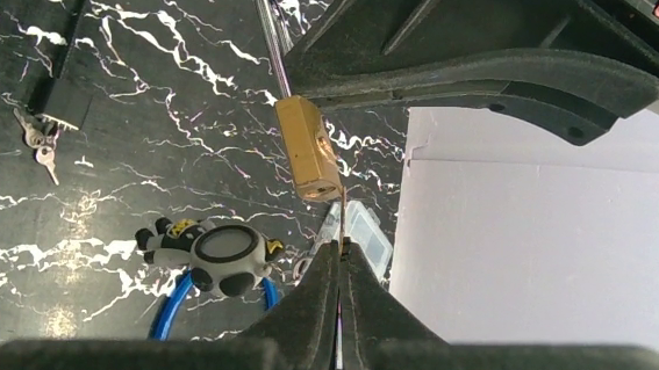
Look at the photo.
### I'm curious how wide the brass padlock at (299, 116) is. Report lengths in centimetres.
1.3 centimetres

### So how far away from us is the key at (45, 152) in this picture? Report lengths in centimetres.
39.4 centimetres

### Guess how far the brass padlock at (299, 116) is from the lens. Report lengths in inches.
5.6 inches

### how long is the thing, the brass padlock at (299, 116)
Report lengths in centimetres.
3.3 centimetres

